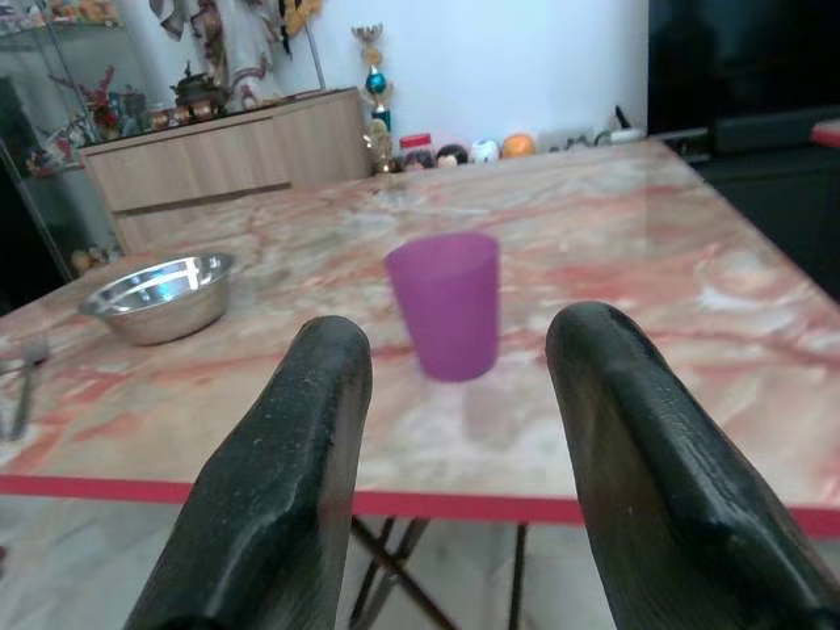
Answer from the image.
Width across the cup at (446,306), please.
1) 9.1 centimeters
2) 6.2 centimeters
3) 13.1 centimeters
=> 2
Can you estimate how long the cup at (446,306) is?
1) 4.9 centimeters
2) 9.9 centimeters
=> 2
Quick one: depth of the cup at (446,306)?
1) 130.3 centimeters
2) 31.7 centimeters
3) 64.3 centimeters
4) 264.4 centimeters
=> 2
